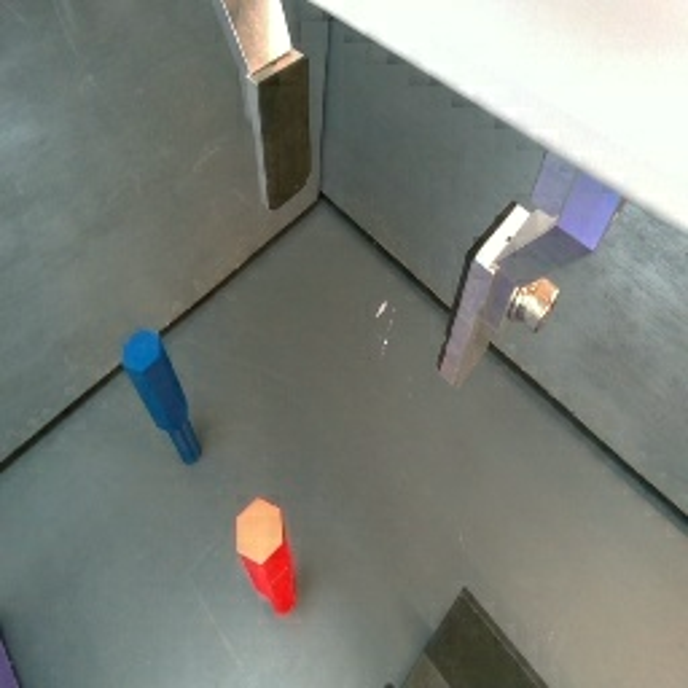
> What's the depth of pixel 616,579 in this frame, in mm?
273
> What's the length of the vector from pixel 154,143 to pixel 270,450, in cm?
21.4
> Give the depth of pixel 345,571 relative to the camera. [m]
0.276
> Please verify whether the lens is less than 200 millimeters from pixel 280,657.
No.
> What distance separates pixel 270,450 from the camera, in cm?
31.5
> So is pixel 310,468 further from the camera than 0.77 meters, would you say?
No.
